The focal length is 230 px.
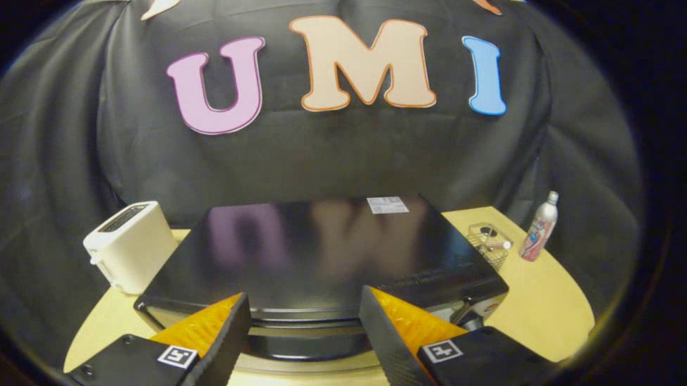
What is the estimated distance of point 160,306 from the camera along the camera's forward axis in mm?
114

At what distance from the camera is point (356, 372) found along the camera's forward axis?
208mm

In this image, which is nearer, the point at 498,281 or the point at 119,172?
the point at 498,281

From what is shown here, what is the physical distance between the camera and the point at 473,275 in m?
0.159

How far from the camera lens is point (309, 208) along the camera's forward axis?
10.97 inches

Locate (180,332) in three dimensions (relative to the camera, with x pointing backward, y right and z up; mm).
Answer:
(-67, -72, -73)

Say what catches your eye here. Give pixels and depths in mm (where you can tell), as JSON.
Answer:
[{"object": "counter", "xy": [530, 306]}, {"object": "black toaster oven", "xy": [318, 256], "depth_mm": 191}]

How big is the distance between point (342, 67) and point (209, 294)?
0.566m

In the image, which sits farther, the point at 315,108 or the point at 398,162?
the point at 398,162

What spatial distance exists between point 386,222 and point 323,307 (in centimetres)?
13.4

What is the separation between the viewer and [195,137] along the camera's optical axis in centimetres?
51.7

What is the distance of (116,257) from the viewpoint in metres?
0.236

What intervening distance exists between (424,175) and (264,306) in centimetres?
59.6

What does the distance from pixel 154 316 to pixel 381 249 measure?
0.709 ft

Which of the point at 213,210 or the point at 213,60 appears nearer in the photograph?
the point at 213,210

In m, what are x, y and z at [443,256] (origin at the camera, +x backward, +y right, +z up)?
(-0.187, 0.092, -0.062)

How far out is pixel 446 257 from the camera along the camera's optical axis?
0.185 meters

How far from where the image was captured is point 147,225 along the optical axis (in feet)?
1.135
